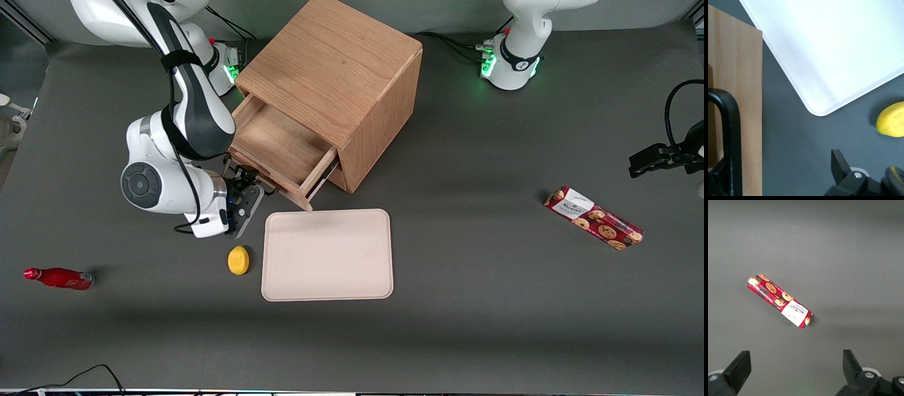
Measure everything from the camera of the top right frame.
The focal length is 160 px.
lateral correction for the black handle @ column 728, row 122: left
